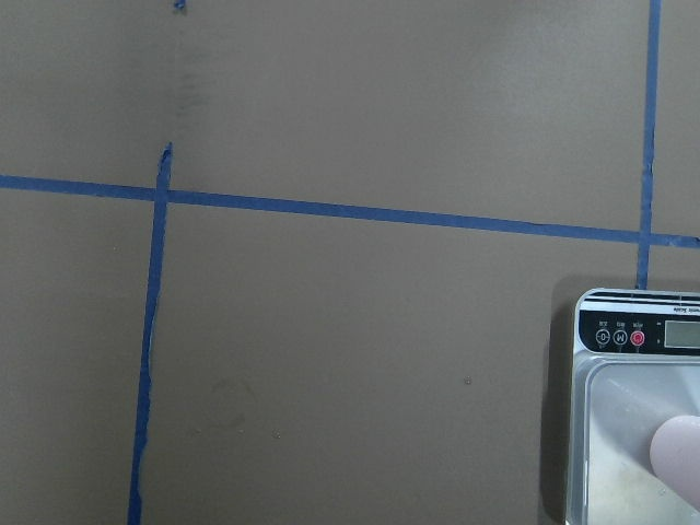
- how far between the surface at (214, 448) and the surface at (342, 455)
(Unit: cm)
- Approximately 10 cm.
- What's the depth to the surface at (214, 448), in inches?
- Maybe 16 in.
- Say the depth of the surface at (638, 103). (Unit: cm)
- The depth is 43 cm.
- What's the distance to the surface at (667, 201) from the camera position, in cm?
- Depth: 43 cm.
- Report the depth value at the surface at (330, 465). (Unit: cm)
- 41 cm from the camera.
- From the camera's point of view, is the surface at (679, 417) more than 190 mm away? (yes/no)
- Yes
